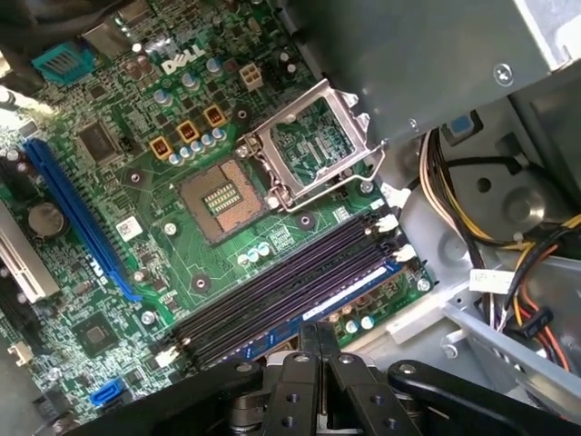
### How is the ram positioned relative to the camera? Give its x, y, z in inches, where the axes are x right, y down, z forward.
1.3, 1.5, 7.7

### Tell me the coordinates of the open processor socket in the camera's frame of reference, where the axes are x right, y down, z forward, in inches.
-1.6, -0.6, 8.5

